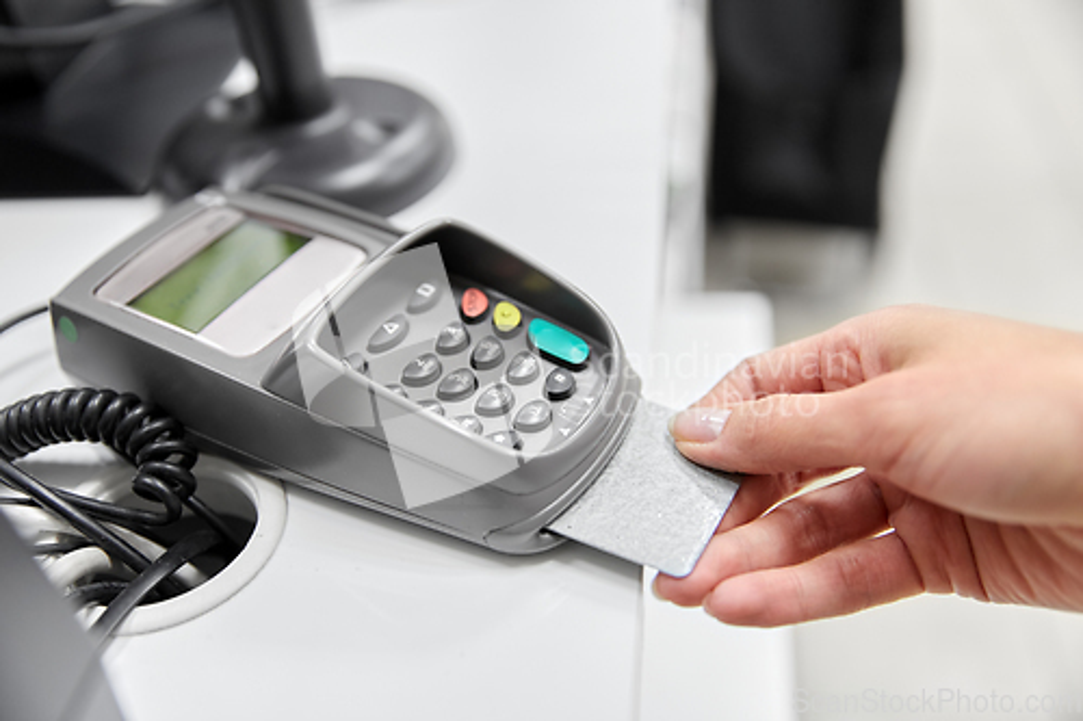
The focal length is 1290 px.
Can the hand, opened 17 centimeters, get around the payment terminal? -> Yes.
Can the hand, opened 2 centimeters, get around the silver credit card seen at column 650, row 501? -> No.
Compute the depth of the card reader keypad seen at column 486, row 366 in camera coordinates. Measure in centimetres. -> 35.8
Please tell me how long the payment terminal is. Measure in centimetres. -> 18.9
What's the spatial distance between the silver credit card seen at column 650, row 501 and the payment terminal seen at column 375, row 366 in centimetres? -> 8.3
